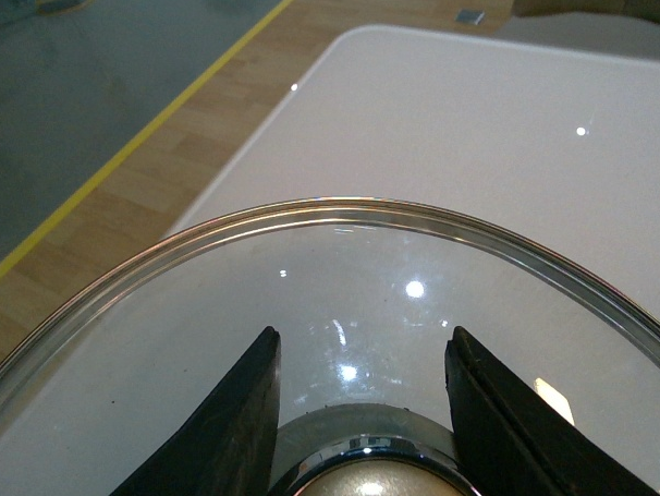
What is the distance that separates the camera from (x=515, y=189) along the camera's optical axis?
1.119 feet

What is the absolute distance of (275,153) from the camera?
0.393 metres

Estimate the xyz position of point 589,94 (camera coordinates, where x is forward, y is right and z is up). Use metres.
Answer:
(0.403, 0.240, 0.142)

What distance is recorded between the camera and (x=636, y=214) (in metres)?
0.315

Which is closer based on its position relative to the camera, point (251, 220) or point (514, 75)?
point (251, 220)

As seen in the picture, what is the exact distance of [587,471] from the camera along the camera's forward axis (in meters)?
0.061

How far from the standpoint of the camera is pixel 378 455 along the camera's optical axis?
7.4 cm

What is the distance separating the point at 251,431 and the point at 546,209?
31.2 centimetres

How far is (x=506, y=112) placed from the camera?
399 millimetres

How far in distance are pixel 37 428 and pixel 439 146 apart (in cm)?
33.9

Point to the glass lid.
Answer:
(334, 255)

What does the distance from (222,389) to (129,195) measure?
160.1cm

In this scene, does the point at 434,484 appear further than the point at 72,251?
No

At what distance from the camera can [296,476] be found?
0.241ft

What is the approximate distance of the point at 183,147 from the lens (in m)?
1.646

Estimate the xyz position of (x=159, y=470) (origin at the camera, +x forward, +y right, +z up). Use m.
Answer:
(0.060, -0.024, -0.031)

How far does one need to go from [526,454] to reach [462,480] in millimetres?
15

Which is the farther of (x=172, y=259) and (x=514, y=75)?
(x=514, y=75)
